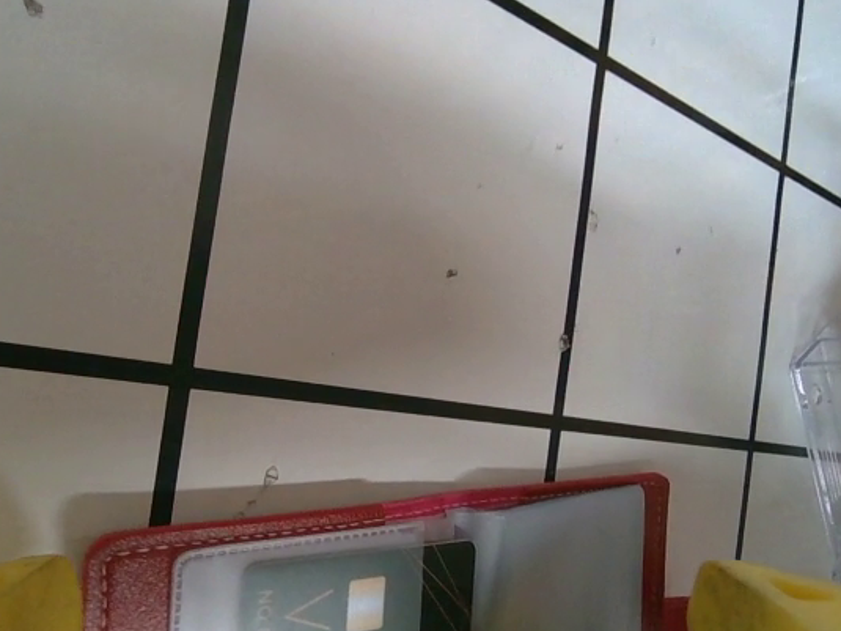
Question: Homework: in the wrist camera image, how far above or below the gripper axis is the card at (348, 627) in centimeters?
Answer: down 3.2

Question: What is the projected distance from the fingertips to the card at (348, 627) along the approach direction in centimeters?
Answer: 2.0

